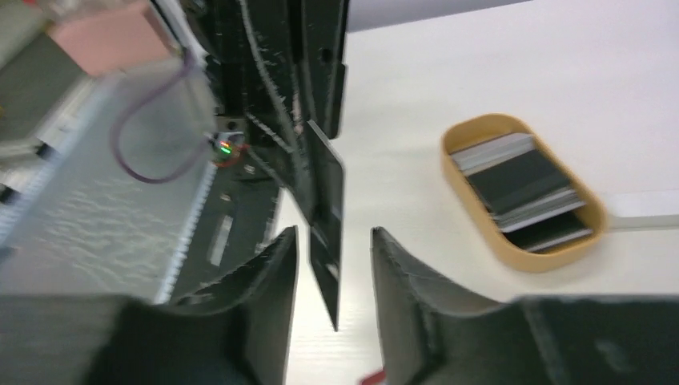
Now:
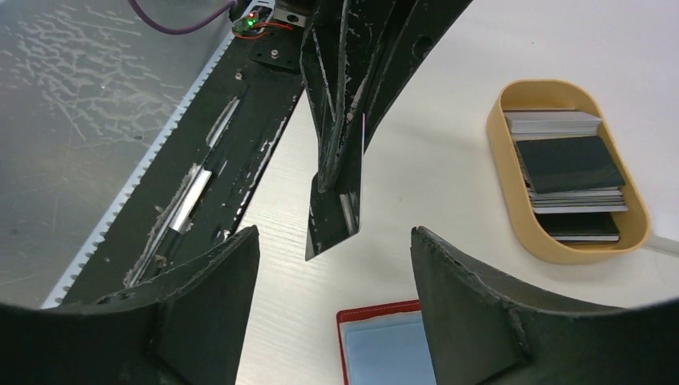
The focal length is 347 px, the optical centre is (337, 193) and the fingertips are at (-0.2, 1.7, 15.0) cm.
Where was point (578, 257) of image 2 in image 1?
[557, 259]
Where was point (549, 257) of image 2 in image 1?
[534, 269]
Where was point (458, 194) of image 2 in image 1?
[438, 237]
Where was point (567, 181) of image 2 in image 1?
[522, 196]
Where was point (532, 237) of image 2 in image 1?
[511, 255]
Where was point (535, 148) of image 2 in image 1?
[485, 177]
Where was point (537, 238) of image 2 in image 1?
[516, 255]
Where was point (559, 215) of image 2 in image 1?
[526, 228]
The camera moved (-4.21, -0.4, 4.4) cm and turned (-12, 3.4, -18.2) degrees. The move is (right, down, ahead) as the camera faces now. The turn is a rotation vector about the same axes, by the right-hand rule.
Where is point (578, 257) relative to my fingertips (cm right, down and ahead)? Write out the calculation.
Match in image 1: (557, 259)
Lens distortion: small
With the camera's turn undone = (557, 259) rotated by (12, -3.4, 18.2) degrees = (504, 243)
Parallax in x = 504 - 578 = -74 px
Pixels from centre = 504 - 337 = 167 px
Depth = (focal length * move right - pixels from centre * move ahead) / parallax = (347 * (-4.21) - 167 * 4.4) / (-74) = (-1460.87 - 734.8) / (-74) = -2195.67 / (-74) = 29.7 cm
Right of the camera ≈ 20.8 cm
Down from the camera ≈ 5.5 cm
From the fingertips = (right, down, depth) - fingertips = (20.8, 5.5, 29.7) - (-0.2, 1.7, 15.0) = (21.0, 3.8, 14.7) cm
Would the fingertips close on that exact spot? no
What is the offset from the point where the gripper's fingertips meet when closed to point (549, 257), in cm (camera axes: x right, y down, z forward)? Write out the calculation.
Match in image 1: (534, 269)
Lens distortion: small
With the camera's turn undone = (534, 269) rotated by (12, -3.4, 18.2) degrees = (481, 246)
Parallax in x = 481 - 549 = -68 px
Pixels from centre = 481 - 337 = 144 px
Depth = (focal length * move right - pixels from centre * move ahead) / parallax = (347 * (-4.21) - 144 * 4.4) / (-68) = (-1460.87 - 633.6) / (-68) = -2094.47 / (-68) = 30.8 cm
Right of the camera = (x - centre x) * depth / focal length = (549 - 337) * 30.8 / 347 = 18.8 cm
Down from the camera = (y - centre y) * depth / focal length = (257 - 193) * 30.8 / 347 = 5.7 cm
From the fingertips = (right, down, depth) - fingertips = (18.8, 5.7, 30.8) - (-0.2, 1.7, 15.0) = (19.0, 4.0, 15.8) cm
Would the fingertips close on that exact spot? no
